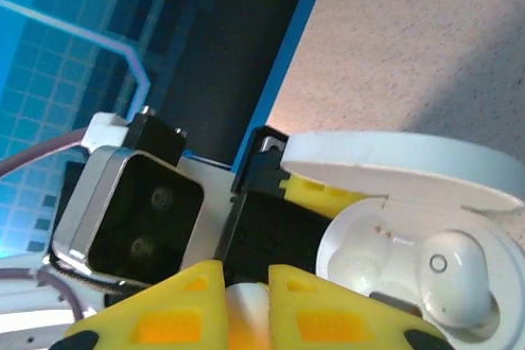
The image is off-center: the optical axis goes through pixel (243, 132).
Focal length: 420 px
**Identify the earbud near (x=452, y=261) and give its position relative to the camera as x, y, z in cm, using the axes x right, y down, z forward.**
(4.8, 3.0, 9.5)

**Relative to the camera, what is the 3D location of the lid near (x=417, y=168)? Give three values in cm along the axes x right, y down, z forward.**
(3.4, 0.7, 8.1)

